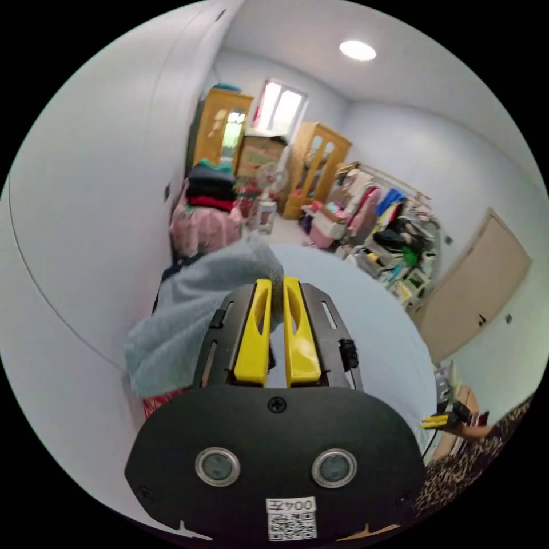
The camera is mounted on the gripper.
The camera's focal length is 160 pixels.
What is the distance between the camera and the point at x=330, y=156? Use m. about 2.64 m
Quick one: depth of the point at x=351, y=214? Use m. about 2.28 m
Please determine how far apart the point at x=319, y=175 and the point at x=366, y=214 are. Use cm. about 161 cm
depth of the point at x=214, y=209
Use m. about 1.23 m
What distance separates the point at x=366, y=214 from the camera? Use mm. about 2147 mm
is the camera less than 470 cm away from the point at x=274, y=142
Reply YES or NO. YES
